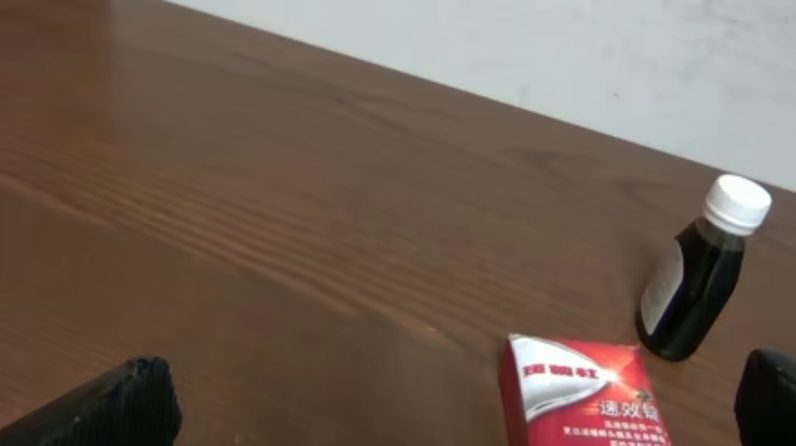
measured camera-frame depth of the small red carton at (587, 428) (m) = 0.25
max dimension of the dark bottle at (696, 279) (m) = 0.12
